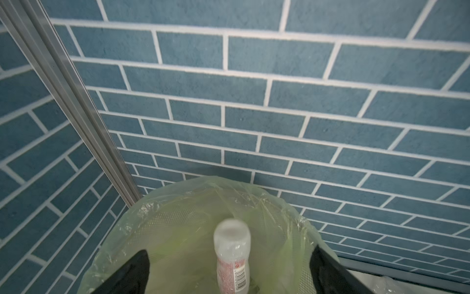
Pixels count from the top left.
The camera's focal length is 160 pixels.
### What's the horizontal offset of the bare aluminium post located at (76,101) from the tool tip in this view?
Should be 9.8 in left.

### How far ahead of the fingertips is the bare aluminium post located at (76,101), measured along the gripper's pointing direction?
Estimated 8.9 in.

